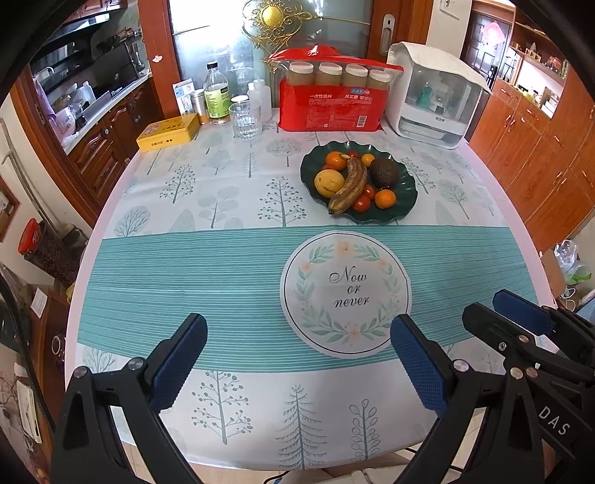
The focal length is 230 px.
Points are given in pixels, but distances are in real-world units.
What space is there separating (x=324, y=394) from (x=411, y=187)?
0.411 meters

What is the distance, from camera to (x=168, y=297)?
0.313m

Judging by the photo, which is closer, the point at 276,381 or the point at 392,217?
the point at 276,381

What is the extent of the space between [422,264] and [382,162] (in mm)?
208

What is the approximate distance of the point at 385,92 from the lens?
44.4 centimetres

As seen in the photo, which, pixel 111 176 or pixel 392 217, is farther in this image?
pixel 111 176

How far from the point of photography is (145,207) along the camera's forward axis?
41.0 cm

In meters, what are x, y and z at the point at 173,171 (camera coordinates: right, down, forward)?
(-0.293, -0.192, 0.467)

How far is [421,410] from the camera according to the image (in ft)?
0.754

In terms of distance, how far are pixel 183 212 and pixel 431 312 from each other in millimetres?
476

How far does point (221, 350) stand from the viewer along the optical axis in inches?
10.97

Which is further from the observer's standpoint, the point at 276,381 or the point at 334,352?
the point at 334,352

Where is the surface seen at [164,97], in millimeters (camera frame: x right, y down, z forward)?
(-433, -509, 531)

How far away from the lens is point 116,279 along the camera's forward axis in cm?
32.4

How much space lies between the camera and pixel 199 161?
48.5 cm

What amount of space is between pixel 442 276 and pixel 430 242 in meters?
0.070

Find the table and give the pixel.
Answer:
[156, 261]

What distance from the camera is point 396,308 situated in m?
0.314
